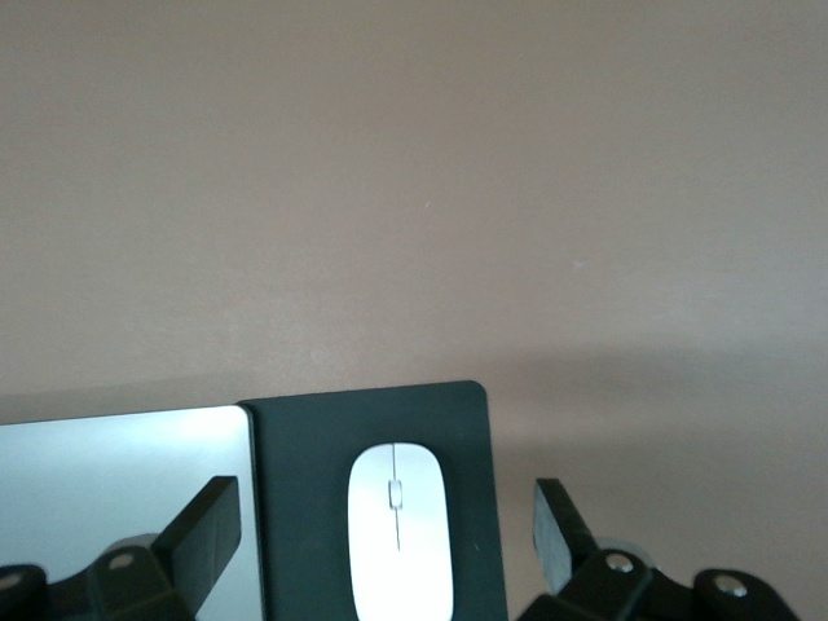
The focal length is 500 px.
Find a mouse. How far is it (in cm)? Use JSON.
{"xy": [397, 511], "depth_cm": 29.9}
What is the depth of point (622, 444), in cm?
30.7
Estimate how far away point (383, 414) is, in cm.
31.3
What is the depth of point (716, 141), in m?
0.32
